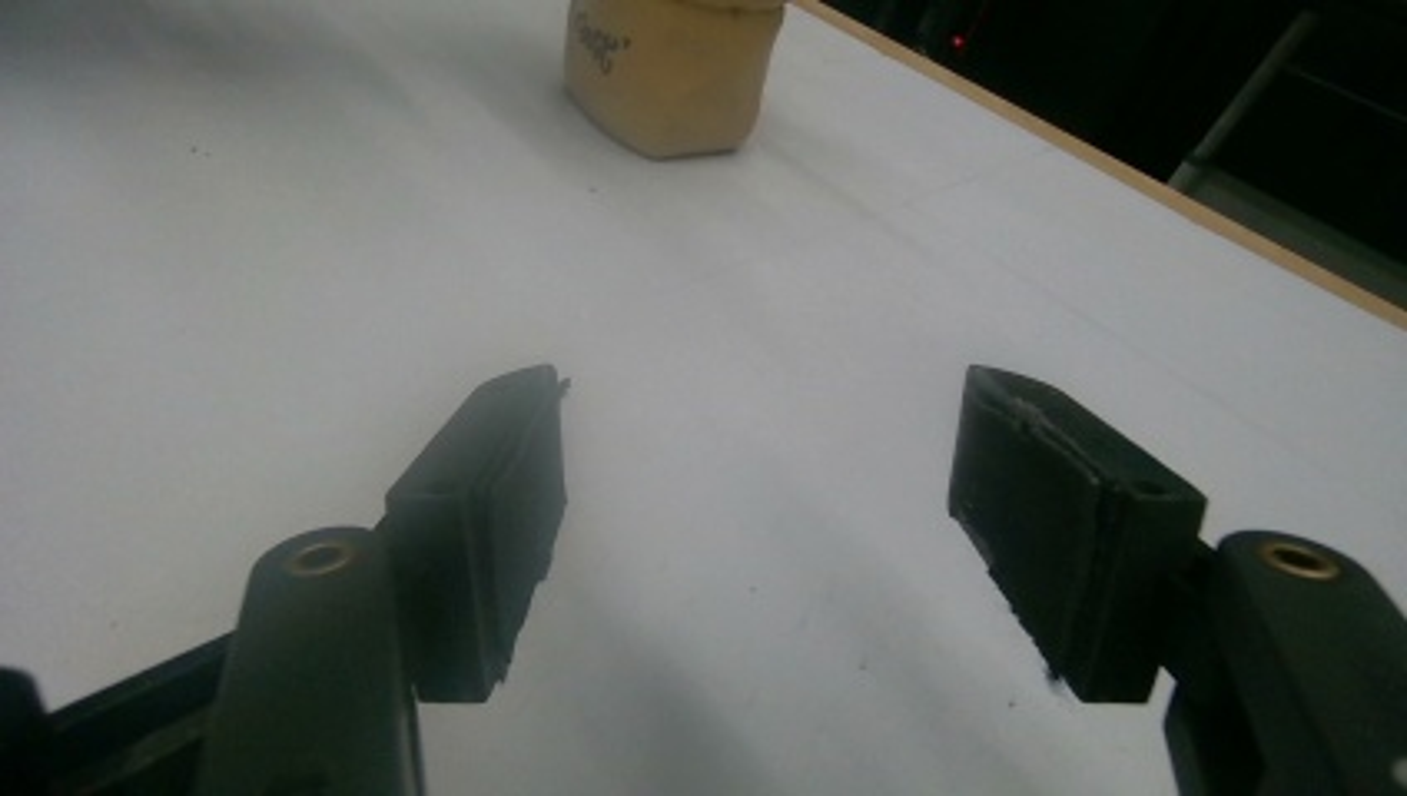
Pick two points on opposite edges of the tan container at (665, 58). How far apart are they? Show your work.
Real size: about 7.5 cm
Edges: (569, 79), (761, 79)
Size in the image = 761 - 569 = 192 px
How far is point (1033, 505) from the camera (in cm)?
8.2
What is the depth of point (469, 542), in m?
0.072
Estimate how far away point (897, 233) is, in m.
0.278
